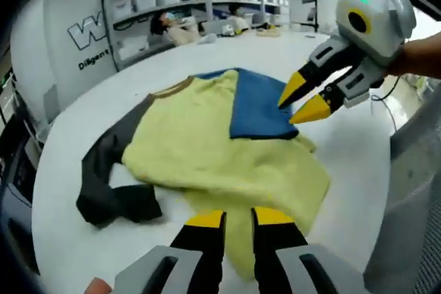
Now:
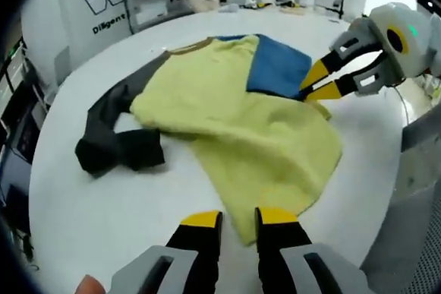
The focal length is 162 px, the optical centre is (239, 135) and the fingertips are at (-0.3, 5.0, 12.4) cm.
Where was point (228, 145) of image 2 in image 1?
[219, 196]
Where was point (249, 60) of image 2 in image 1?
[230, 100]
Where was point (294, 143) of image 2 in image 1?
[281, 185]
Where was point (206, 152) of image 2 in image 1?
[199, 201]
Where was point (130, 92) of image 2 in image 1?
[120, 142]
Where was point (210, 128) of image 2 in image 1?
[199, 183]
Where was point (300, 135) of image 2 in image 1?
[287, 174]
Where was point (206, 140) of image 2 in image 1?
[198, 192]
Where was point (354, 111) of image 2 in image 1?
[338, 135]
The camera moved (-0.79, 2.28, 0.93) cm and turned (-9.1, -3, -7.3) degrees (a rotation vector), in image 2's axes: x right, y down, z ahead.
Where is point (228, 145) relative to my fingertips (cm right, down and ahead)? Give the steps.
Match in image 1: (219, 196)
Lens distortion: too large to triangulate
Estimated depth ≈ 14.6 cm
Right of the camera = (x − centre x) × depth / focal length = (228 − 239) × 14.6 / 162 = -1.0 cm
Down from the camera = (y − centre y) × depth / focal length = (145 − 135) × 14.6 / 162 = 0.9 cm
Offset = (right, down, depth) − fingertips = (-1.0, 0.9, 14.6) − (-0.3, 5.0, 12.4) = (-0.7, -4.1, 2.2) cm
Would the fingertips close on that exact spot? no
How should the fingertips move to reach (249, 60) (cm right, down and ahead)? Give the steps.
Match in image 1: (230, 100)
Lens distortion: too large to triangulate
Estimated depth ≈ 27.1 cm
Right of the camera ≈ 1.7 cm
Down from the camera ≈ -13.7 cm
Offset = (right, down, depth) − fingertips = (1.7, -13.7, 27.1) − (-0.3, 5.0, 12.4) = (2.0, -18.7, 14.7) cm
Would the fingertips close on that exact spot? no
